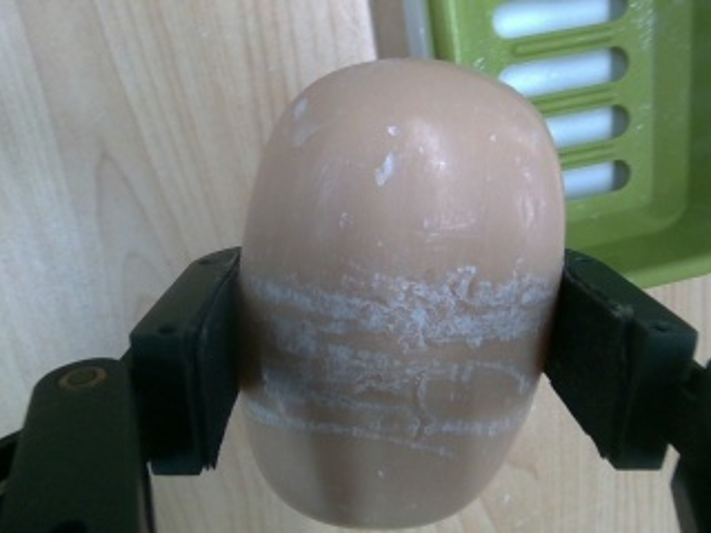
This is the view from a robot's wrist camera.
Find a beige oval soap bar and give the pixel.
<403, 289>
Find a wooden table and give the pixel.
<61, 143>
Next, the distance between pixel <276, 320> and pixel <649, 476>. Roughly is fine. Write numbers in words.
twenty centimetres
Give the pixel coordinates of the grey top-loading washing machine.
grey top-loading washing machine not found
